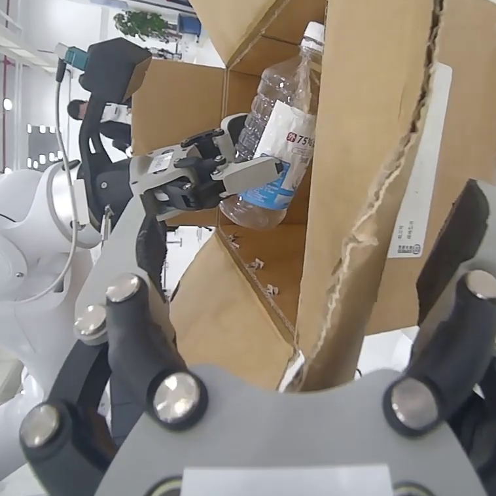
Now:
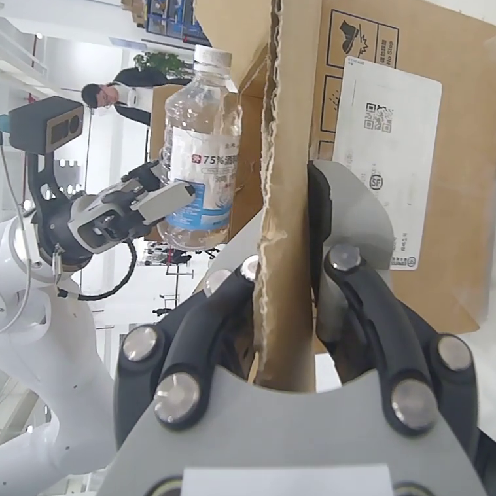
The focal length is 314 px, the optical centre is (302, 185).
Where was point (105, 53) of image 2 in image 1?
[83, 12]
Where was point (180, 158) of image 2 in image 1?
moved
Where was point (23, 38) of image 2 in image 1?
out of view
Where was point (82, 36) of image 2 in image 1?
out of view
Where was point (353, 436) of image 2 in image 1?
on the gripper
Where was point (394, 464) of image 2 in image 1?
on the gripper
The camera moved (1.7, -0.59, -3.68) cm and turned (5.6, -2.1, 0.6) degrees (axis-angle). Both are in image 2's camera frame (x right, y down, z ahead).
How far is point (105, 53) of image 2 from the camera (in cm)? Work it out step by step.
Same point in image 1: (83, 12)
Lens distortion: too large to triangulate
Depth: about 608.6 cm
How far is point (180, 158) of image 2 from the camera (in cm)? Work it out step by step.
Same point in image 1: it moved, so can't triangulate
Depth: about 26.2 cm
